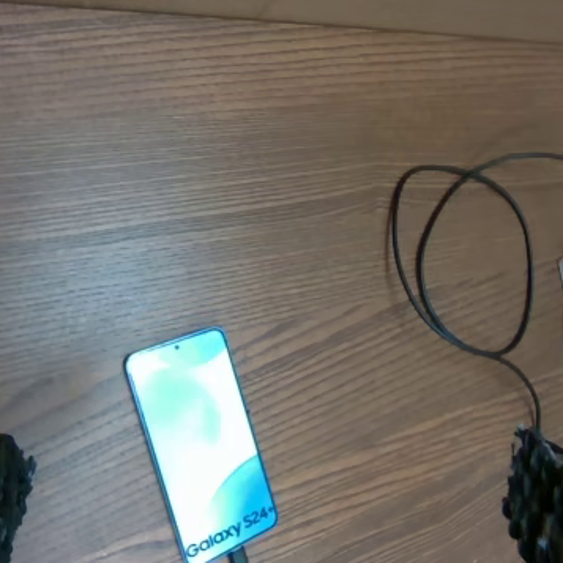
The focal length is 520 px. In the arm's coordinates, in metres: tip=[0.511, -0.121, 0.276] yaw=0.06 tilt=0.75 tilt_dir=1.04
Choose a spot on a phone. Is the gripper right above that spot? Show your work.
Phone: at (182, 374)
Where the gripper would land: (75, 380)
Error right in the image ≈ 0.071 m
Error up in the image ≈ 0.004 m
Image right, in the arm's axes = (cos(yaw), sin(yaw)) = (cos(0.06), sin(0.06)) = (0.998, 0.060)
Image up, in the arm's axes = (-sin(yaw), cos(yaw)) = (-0.060, 0.998)
Move = error right × image right + error up × image up = 0.071 × (0.998, 0.060) + 0.004 × (-0.060, 0.998) = (0.071, 0.008) m
Goal = tip + move = (0.511, -0.121) + (0.071, 0.008) = (0.582, -0.113) m
Distance to move = √(0.071² + 0.008²) = 0.071 m
Lined up (within 0.02 m)? 0.071 ≥ 0.02, so no
